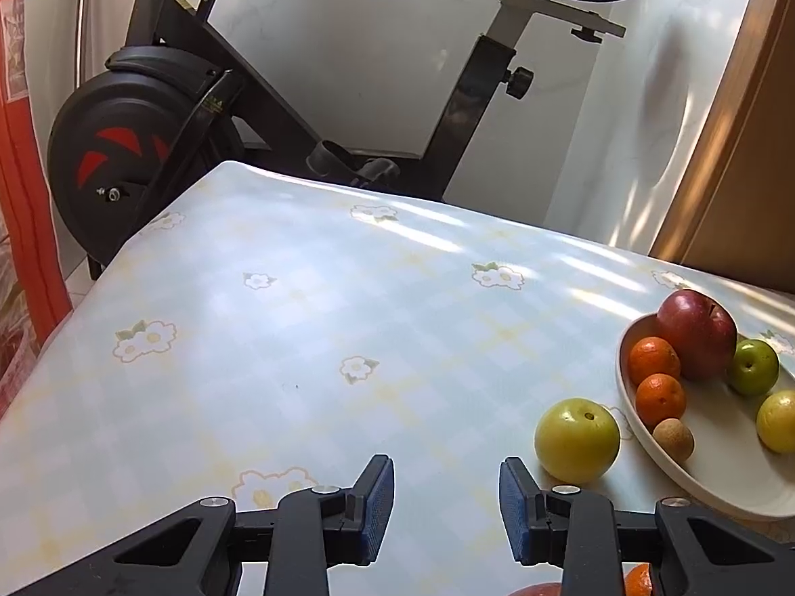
- After mirroring the image left-to-right, which would appear higher, the exercise bike at (146, 126) or the green fruit at (579, 438)?
- the exercise bike
- If the exercise bike at (146, 126) were pushed directly away from the green fruit at (579, 438), would it move to the left or right in the image?
- left
- If you guide a person sharing the camera's view toward the exercise bike at (146, 126) by clock directions, with 12 straight ahead, is it closer to 9 o'clock or 3 o'clock?
- 9 o'clock
